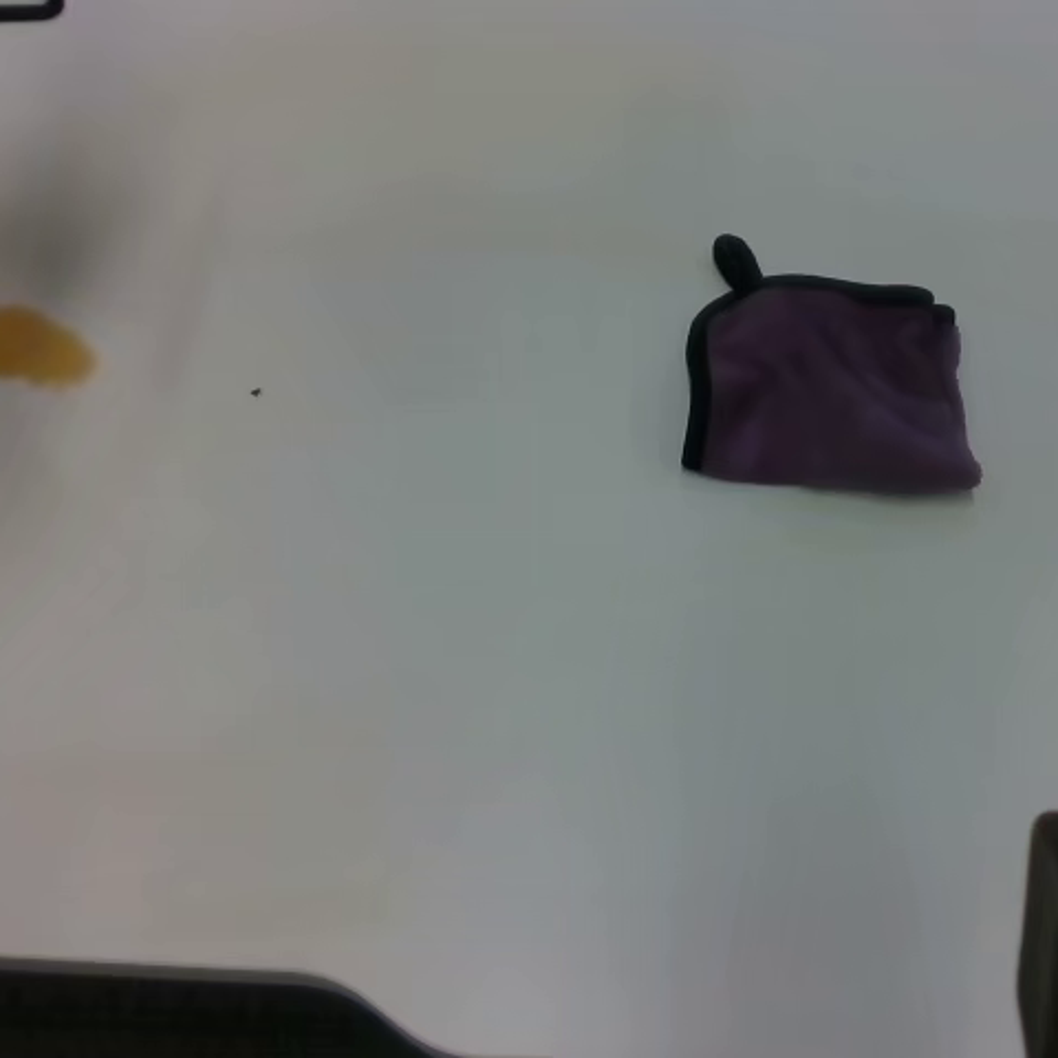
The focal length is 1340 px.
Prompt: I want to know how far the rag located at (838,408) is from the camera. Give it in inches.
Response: around 22.7 inches

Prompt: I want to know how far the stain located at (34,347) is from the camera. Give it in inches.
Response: around 23.3 inches

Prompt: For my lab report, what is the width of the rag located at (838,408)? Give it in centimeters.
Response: around 12.2 centimeters

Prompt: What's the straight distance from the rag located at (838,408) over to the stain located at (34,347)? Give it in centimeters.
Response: around 35.2 centimeters

